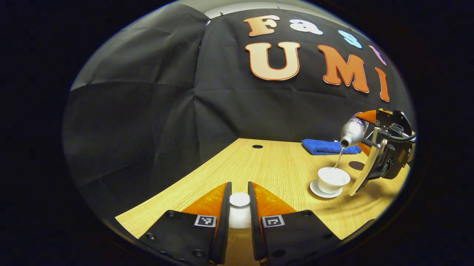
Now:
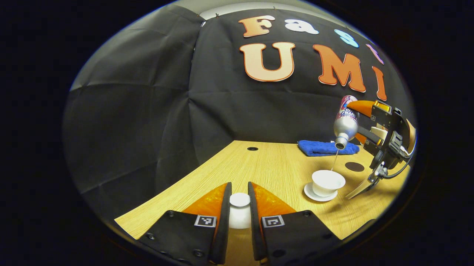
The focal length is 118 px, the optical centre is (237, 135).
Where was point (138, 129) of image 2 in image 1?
[142, 125]
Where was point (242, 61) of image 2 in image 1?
[248, 59]
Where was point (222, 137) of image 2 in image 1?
[226, 135]
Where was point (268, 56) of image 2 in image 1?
[273, 55]
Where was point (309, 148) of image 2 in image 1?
[314, 147]
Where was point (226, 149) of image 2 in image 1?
[231, 146]
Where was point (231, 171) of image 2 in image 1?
[237, 168]
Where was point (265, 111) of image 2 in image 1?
[270, 110]
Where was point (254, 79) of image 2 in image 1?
[260, 77]
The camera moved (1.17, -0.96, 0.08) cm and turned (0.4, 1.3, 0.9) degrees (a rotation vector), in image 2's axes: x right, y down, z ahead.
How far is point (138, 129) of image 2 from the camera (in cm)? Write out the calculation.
Same point in image 1: (142, 125)
Lens distortion: too large to triangulate
Estimated depth ≈ 37.1 cm
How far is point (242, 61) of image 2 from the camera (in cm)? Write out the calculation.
Same point in image 1: (248, 59)
Lens distortion: too large to triangulate
Estimated depth ≈ 57.0 cm
